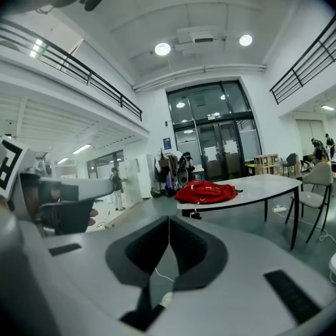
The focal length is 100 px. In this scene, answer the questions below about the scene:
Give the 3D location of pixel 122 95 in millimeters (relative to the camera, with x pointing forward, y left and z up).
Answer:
(2756, 1527, 2427)

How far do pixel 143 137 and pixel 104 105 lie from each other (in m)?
2.043

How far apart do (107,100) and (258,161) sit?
4312 mm

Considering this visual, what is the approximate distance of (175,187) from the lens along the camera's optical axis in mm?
3445

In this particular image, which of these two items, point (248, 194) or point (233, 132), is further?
point (233, 132)

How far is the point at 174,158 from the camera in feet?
11.569

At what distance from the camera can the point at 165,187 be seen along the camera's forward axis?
11.058ft

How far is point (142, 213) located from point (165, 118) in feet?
11.765

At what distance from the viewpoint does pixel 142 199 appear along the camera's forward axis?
377.1 cm

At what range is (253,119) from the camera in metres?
3.172

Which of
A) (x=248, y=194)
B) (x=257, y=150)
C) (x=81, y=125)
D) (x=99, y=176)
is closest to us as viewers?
(x=248, y=194)

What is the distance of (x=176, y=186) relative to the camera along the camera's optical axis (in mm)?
3456

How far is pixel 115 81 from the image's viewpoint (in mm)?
2601

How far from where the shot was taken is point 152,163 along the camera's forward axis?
394.6 centimetres

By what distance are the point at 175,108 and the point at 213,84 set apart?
7.046 feet

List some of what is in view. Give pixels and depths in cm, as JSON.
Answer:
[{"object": "red backpack", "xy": [204, 192], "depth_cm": 73.0}]

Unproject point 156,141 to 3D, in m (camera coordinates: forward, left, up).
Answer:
(3.925, 0.466, 1.106)

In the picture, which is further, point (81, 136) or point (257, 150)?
point (257, 150)
